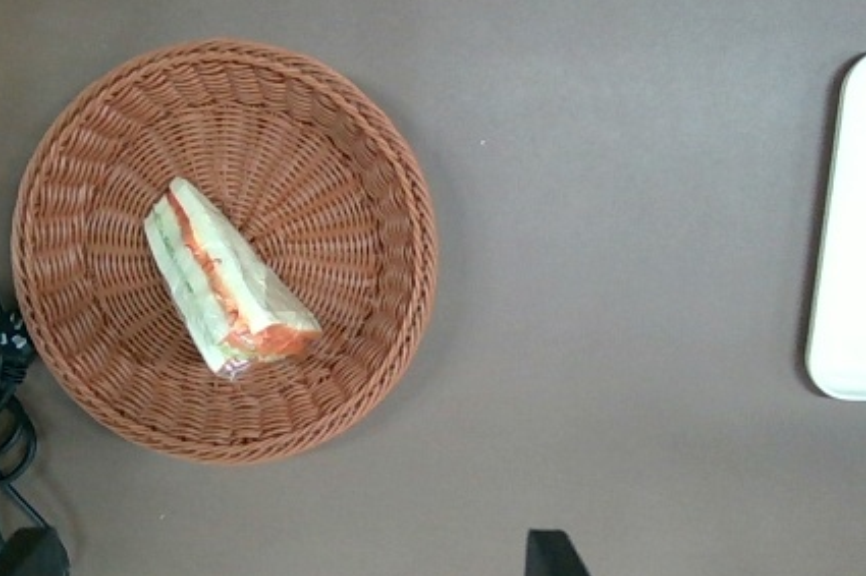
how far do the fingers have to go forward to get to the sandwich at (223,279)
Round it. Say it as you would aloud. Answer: Thirty-four centimetres.
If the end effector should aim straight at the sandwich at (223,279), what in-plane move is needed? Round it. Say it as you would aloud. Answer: Left: seven centimetres / up: zero centimetres.
